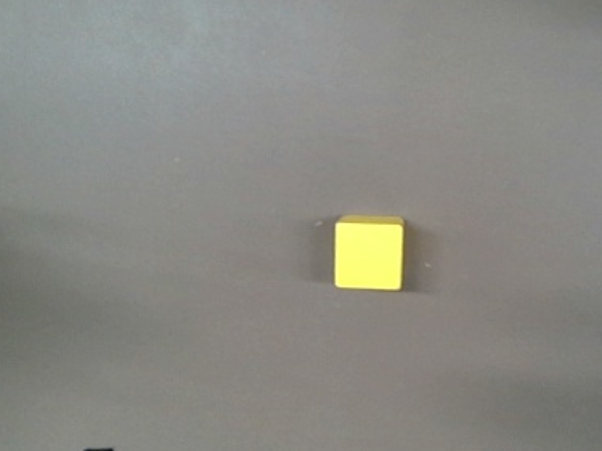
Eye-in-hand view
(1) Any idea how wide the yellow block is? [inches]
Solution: 2.0
